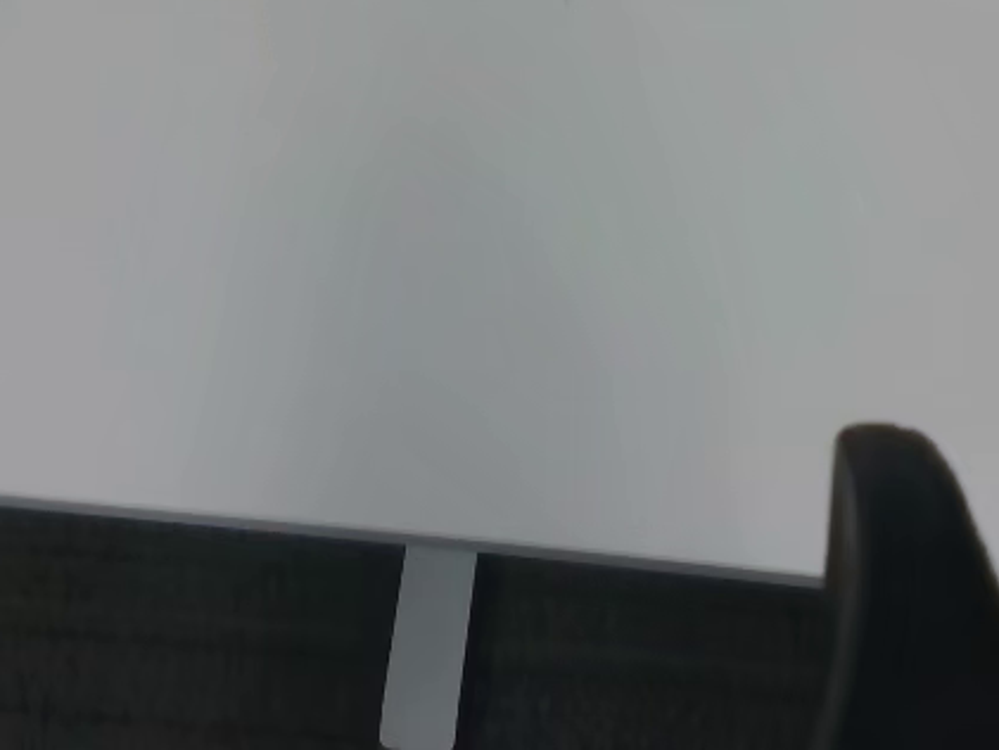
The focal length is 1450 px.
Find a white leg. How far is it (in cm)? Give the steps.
Position in the image: (430, 658)
Edges: (392, 644), (462, 653)
Apparent size = √((462 - 392)² + (653 - 644)²) = 71 px
Physical size ≈ 6.0 cm
Distance = focal length × physical size / apparent size = 1450 × 6.0 / 71 = 122.5 cm
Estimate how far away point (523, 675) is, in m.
1.231
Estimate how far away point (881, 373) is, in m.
0.489
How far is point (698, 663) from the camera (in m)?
1.234
